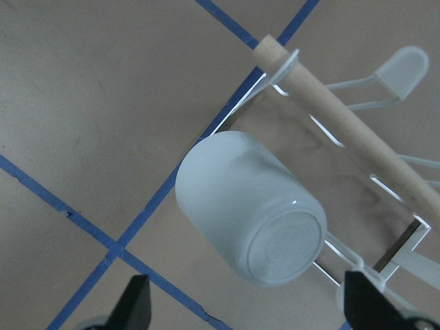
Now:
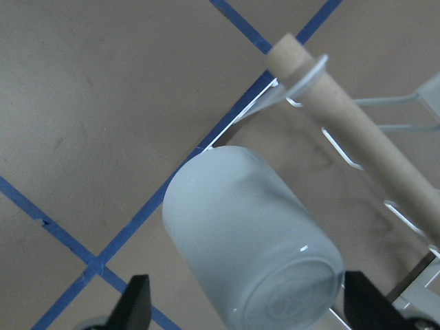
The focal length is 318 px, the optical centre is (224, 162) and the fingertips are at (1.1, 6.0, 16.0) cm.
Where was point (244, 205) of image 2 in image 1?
[243, 175]
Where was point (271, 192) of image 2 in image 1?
[264, 164]
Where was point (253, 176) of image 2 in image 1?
[249, 152]
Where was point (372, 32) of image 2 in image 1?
[349, 26]
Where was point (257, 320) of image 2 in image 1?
[259, 262]
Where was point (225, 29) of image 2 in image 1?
[218, 31]
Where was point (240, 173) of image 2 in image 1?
[239, 151]
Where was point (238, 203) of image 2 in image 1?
[238, 174]
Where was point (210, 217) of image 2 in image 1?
[216, 187]
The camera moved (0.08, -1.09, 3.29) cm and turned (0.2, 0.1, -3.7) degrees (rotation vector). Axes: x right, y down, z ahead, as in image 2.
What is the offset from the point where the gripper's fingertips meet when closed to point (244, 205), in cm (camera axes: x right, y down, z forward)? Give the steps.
Match in image 1: (243, 175)
Lens distortion: small
With the camera's turn undone = (243, 175) rotated by (-0.2, -0.1, 3.7) degrees = (242, 177)
Shift in y = 177 − 205 = -28 px
Pixels from centre = 177 − 162 = 15 px
Depth = (focal length × move down − pixels from centre × move ahead) / shift = (318 × (-1.09) − 15 × 3.29) / (-28) = (-346.62 − 49.35) / (-28) = -395.97 / (-28) = 14.1 cm
Right of the camera = (x − centre x) × depth / focal length = (244 − 224) × 14.1 / 318 = 0.9 cm
Down from the camera = (y − centre y) × depth / focal length = (205 − 162) × 14.1 / 318 = 1.9 cm
From the fingertips = (right, down, depth) − fingertips = (0.9, 1.9, 14.1) − (1.1, 6.0, 16.0) = (-0.2, -4.1, -1.9) cm
Between the fingers? no
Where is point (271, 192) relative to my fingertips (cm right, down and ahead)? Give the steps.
Match in image 1: (264, 164)
Lens distortion: small
With the camera's turn undone = (264, 164) rotated by (-0.2, -0.1, 3.7) degrees = (263, 168)
Shift in y = 168 − 192 = -24 px
Pixels from centre = 168 − 162 = 6 px
Depth = (focal length × move down − pixels from centre × move ahead) / shift = (318 × (-1.09) − 6 × 3.29) / (-24) = (-346.62 − 19.74) / (-24) = -366.36 / (-24) = 15.3 cm
Right of the camera = (x − centre x) × depth / focal length = (271 − 224) × 15.3 / 318 = 2.3 cm
Down from the camera = (y − centre y) × depth / focal length = (192 − 162) × 15.3 / 318 = 1.4 cm
From the fingertips = (right, down, depth) − fingertips = (2.3, 1.4, 15.3) − (1.1, 6.0, 16.0) = (1.2, -4.6, -0.7) cm
Between the fingers? no
